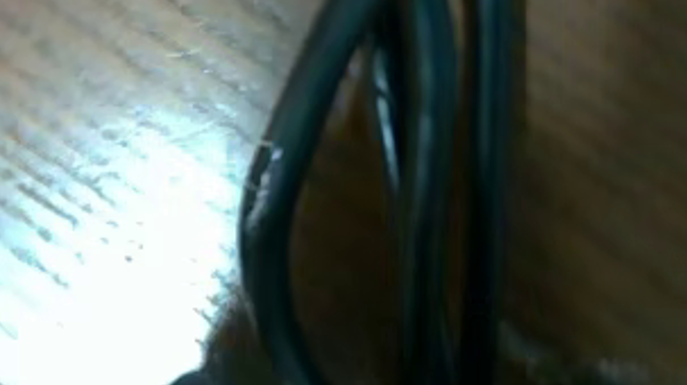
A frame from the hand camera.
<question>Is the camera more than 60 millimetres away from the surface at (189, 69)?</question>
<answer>yes</answer>
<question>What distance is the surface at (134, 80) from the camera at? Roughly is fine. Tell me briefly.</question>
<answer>The estimated depth of the surface at (134, 80) from the camera is 94 millimetres.</answer>
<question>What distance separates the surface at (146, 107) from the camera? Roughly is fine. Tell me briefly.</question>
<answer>The estimated depth of the surface at (146, 107) from the camera is 94 millimetres.</answer>
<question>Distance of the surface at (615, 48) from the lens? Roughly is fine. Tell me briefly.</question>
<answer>The distance between the lens and the surface at (615, 48) is 87 millimetres.</answer>
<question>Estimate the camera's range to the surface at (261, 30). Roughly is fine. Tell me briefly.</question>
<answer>The range from the camera to the surface at (261, 30) is 91 millimetres.</answer>
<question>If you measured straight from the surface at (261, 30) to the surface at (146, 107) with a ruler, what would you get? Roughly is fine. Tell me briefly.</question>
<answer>The distance of the surface at (261, 30) from the surface at (146, 107) is about 18 millimetres.</answer>
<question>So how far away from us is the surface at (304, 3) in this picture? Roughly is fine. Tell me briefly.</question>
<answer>The surface at (304, 3) appears at a camera distance of 90 millimetres.</answer>
